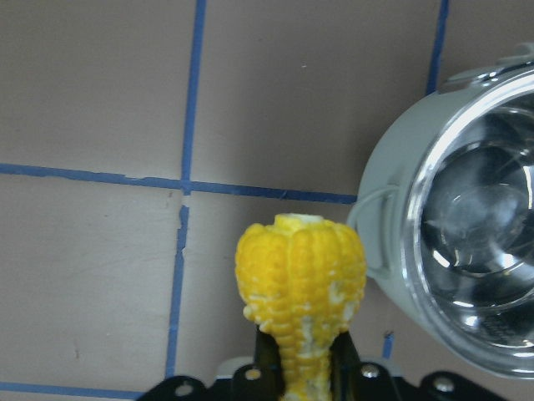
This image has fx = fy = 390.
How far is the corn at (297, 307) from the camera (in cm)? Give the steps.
True span ≈ 3.9 cm
Endpoints: (244, 307), (358, 307)
Apparent span = 358 − 244 = 114 px
Depth = focal length × true span / apparent span = 390 × 3.9 / 114 = 13.3 cm
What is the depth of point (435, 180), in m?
0.38
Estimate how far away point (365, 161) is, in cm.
40.5
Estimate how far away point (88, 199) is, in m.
0.40
